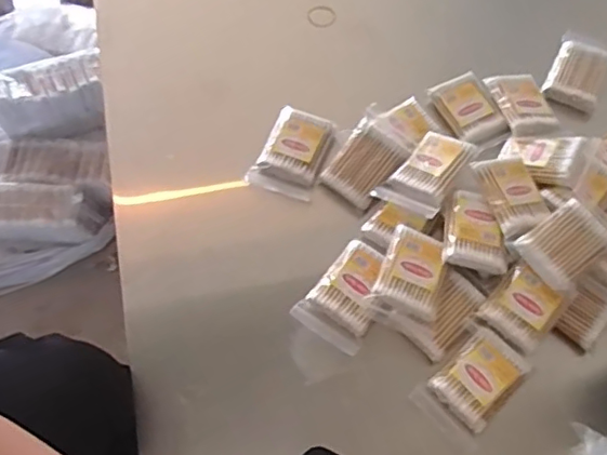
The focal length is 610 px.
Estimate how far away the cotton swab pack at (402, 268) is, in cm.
52.7
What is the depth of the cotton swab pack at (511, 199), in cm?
54.9
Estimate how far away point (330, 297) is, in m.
0.529
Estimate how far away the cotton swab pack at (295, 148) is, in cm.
59.8
